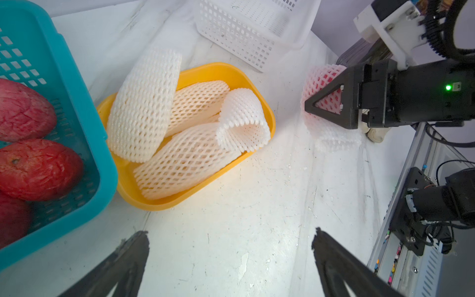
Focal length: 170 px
hand-cam up/down offset from the gripper axis to the yellow tray at (215, 71) = up: 0.065 metres
side shift to align with the teal basket at (37, 62) = left: 0.272 metres
the yellow tray at (215, 71) left-right relation to gripper = left
